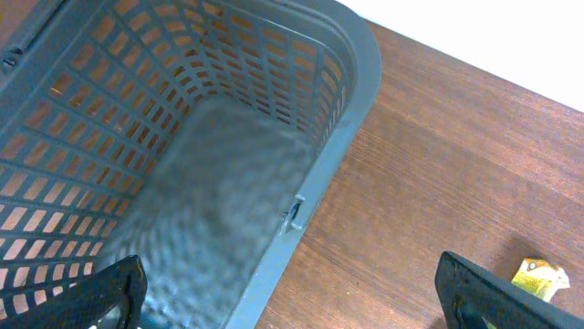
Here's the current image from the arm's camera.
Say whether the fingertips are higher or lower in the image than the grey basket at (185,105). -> In the image, the fingertips appear lower than the grey basket at (185,105).
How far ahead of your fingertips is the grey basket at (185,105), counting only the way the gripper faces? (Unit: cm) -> The grey basket at (185,105): 40.3 cm.
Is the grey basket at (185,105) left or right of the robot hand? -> Left for the grey basket at (185,105).
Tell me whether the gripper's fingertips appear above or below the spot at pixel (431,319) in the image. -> The gripper's fingertips appear above the spot at pixel (431,319) in the image.
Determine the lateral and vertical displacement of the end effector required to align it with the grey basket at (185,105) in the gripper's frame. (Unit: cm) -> It's 17.5 cm to the left and 5.2 cm down in the gripper's frame.
